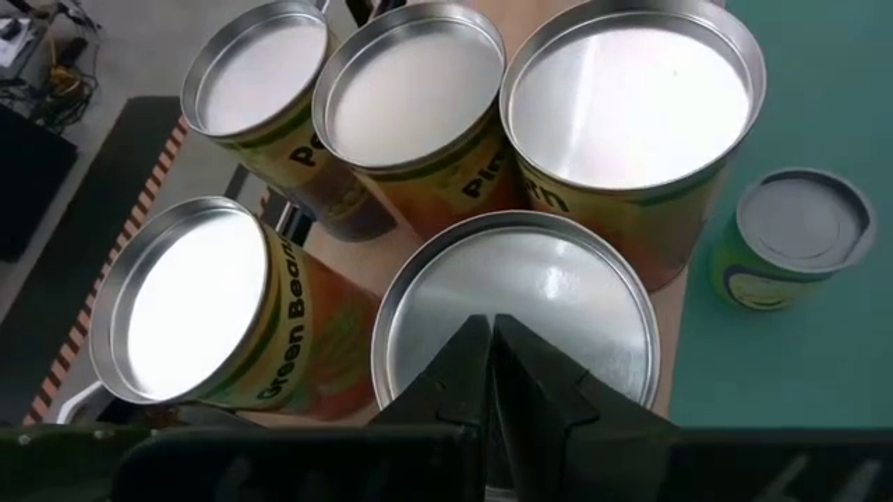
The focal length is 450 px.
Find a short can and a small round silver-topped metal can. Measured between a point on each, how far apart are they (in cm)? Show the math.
Short can: pixel (230, 326), depth: about 12.8 cm
Small round silver-topped metal can: pixel (519, 264), depth: about 12.1 cm
Gap in the image plane: about 8.3 cm
Depth gap = 12.8 - 12.1 = 0.7 cm
Distance = sqrt(gap in the image plane^2 + depth gap^2) = sqrt(8.3^2 + 0.7^2) = 8.3 cm
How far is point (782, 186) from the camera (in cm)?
25.7
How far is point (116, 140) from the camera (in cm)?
204.5
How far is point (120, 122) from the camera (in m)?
2.091
